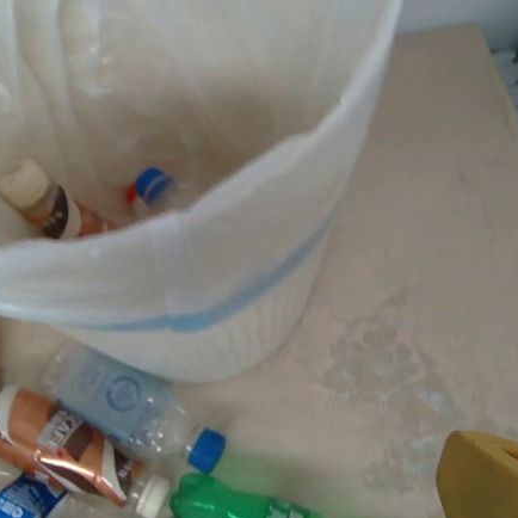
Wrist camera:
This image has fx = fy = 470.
Query: Suppose the brown bottle located at (43, 203) and the blue cap located at (148, 185) trade spots. Would the brown bottle located at (43, 203) then be the one farther right in the image?
Result: yes
Query: Which direction word would guide someone correctly about where the blue cap located at (148, 185) is relative to the brown bottle located at (43, 203), left or right?
Result: right
